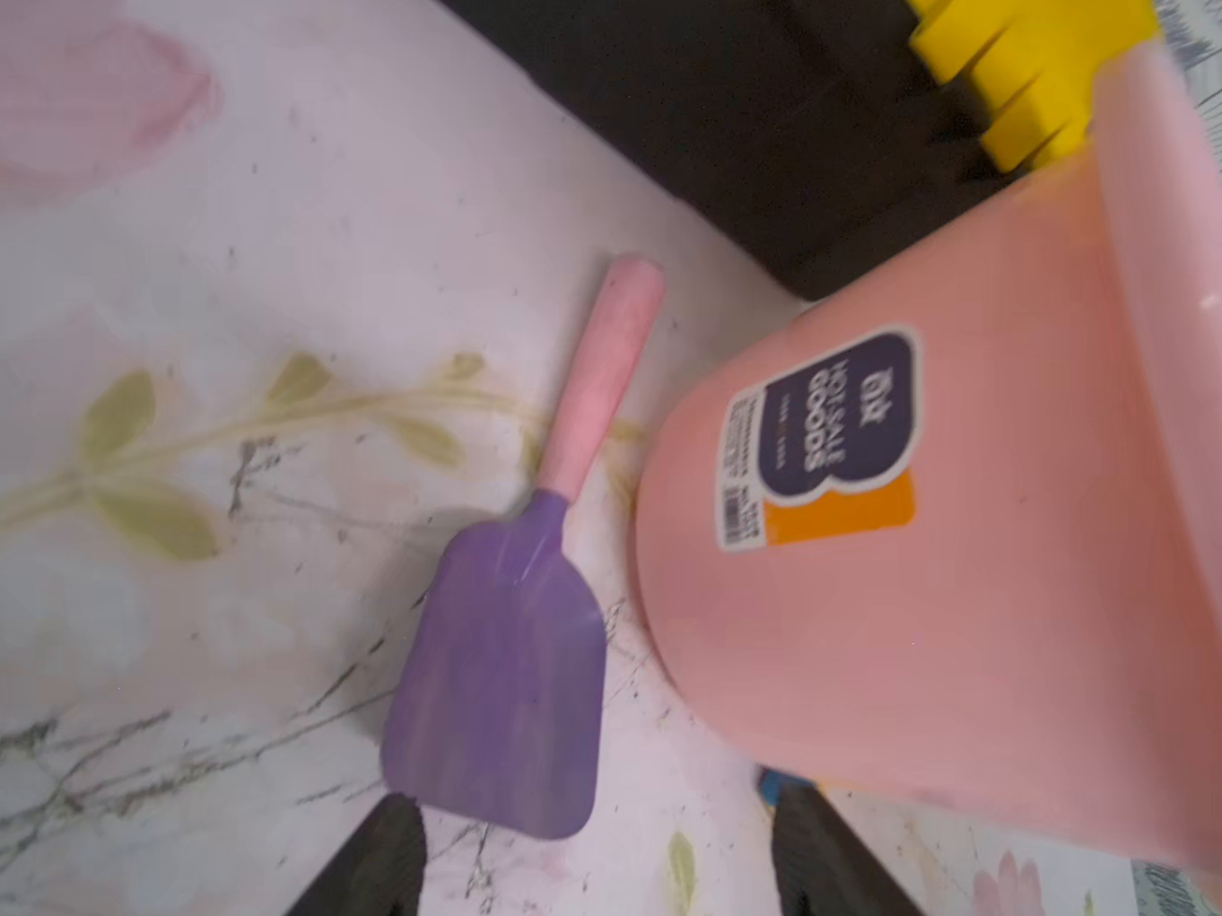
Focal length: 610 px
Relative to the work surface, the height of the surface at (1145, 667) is 16.0 centimetres.
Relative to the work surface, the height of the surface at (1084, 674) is 15.0 centimetres.
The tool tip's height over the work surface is 10.7 centimetres.
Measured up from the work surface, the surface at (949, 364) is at 13.9 centimetres.
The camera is 19.1 centimetres above the work surface.
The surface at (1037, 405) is 15.5 centimetres above the work surface.
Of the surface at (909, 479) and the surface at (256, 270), the surface at (909, 479) is higher.
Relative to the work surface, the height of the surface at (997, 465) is 14.6 centimetres.
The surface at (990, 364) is 14.8 centimetres above the work surface.
